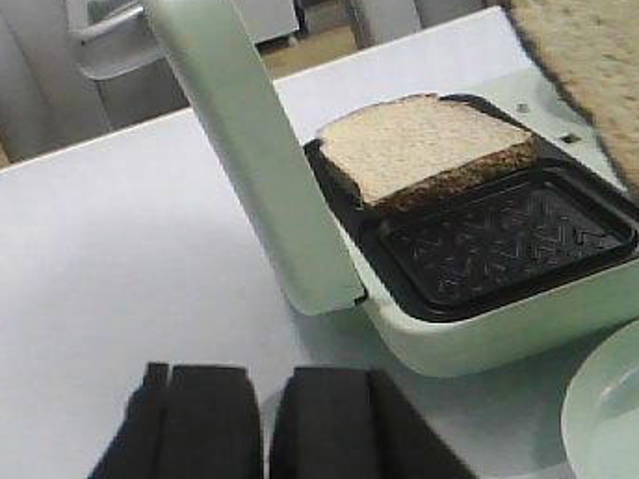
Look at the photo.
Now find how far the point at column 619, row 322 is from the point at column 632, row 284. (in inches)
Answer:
Best guess: 0.9 inches.
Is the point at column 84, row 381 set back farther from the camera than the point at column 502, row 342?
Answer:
yep
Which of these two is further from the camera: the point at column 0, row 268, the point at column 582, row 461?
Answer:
The point at column 0, row 268.
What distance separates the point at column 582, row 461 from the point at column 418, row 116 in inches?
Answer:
My estimate is 10.7 inches.
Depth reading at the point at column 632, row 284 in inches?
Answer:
It's roughly 17.2 inches from the lens.
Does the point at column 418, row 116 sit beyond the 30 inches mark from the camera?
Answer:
nope
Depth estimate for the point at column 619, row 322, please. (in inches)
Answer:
The camera is 17.7 inches from the point at column 619, row 322.
